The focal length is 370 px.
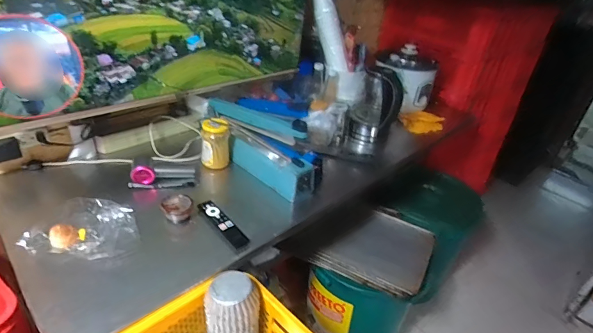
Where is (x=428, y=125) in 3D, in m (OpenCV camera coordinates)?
(0.491, -0.151, 1.363)

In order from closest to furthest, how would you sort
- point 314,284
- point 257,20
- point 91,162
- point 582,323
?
point 91,162 < point 257,20 < point 314,284 < point 582,323

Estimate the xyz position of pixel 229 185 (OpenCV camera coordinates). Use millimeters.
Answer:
(-197, 55, 1077)

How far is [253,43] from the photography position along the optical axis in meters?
1.124

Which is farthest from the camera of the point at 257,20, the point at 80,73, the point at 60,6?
the point at 257,20

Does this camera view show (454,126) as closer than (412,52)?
No

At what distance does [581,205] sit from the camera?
2.348 meters

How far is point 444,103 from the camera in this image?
1653mm

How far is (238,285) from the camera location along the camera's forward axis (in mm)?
681

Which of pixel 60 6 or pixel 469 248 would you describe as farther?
pixel 469 248

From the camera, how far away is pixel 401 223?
4.195ft

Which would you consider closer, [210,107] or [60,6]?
[60,6]

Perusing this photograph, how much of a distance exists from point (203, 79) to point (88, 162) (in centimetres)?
39.1

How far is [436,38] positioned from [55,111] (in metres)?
1.387

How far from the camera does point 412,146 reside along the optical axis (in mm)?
1622

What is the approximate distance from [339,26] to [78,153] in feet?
2.900

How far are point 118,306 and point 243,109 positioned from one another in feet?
2.016

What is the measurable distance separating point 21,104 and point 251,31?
0.615 metres

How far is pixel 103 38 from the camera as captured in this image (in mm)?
829

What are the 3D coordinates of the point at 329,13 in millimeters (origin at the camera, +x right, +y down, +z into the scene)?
(109, -503, 1207)

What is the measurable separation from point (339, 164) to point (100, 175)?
2.320 ft

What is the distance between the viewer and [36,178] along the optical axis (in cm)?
97.2

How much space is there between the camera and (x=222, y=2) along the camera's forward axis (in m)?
0.988
